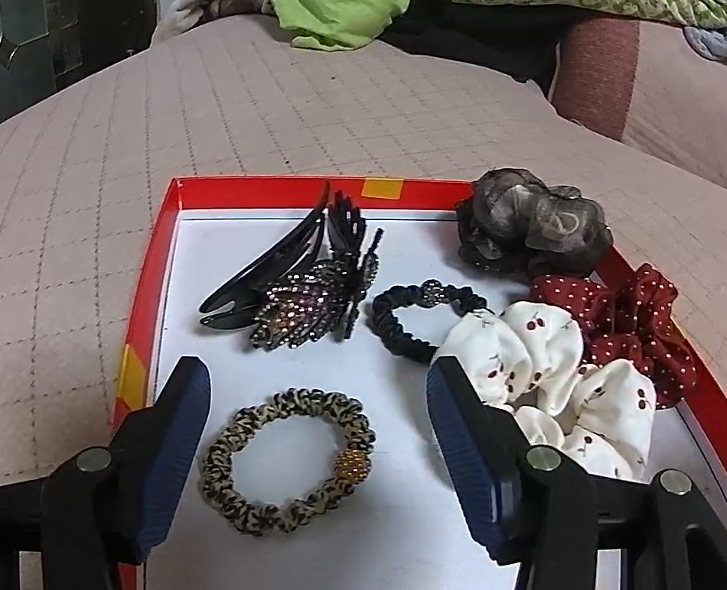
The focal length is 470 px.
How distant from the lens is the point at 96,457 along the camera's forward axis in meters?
0.074

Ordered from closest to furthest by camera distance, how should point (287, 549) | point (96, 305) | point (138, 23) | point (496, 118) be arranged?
point (287, 549)
point (96, 305)
point (496, 118)
point (138, 23)

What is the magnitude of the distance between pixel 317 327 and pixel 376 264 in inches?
1.66

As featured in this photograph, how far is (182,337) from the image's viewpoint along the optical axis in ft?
0.655

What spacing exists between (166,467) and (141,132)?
344mm

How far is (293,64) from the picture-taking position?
0.488 m

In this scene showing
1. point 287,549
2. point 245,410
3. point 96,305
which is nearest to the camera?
point 287,549

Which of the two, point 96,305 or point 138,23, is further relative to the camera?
point 138,23

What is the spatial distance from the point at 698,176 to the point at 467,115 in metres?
0.354

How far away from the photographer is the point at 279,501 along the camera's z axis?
152mm

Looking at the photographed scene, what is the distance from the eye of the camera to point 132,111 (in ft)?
1.219

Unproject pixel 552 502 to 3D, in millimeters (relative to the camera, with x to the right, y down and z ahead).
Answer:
(32, 35, 69)

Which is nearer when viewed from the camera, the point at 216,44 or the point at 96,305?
the point at 96,305

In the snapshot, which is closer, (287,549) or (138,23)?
(287,549)

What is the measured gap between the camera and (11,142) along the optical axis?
31.4 cm

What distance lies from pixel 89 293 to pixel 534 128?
1.504 ft

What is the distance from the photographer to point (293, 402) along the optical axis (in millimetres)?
176

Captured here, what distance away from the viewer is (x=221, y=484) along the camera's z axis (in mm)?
146

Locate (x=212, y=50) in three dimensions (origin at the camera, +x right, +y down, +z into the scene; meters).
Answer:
(-0.184, -0.301, 0.503)

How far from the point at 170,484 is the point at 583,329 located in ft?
0.620

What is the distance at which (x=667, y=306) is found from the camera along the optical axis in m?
0.208

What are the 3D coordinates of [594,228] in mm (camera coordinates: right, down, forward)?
(116, -30, 213)

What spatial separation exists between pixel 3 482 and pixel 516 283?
271 millimetres
